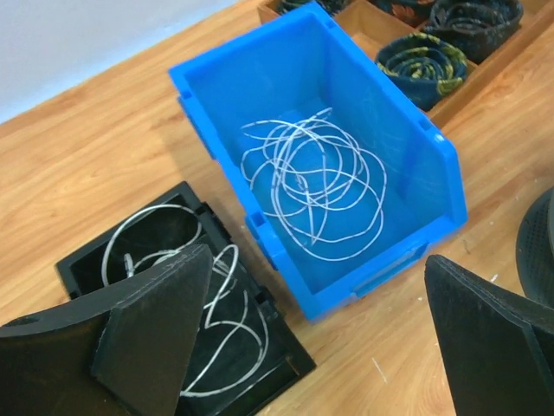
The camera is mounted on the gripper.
After a quarter turn to the right, which edge would the wooden divided tray @ (x=370, y=25) be closer to, the top or bottom?
bottom
If the camera pans right, will the wooden divided tray @ (x=370, y=25) drift toward the middle of the frame?
yes
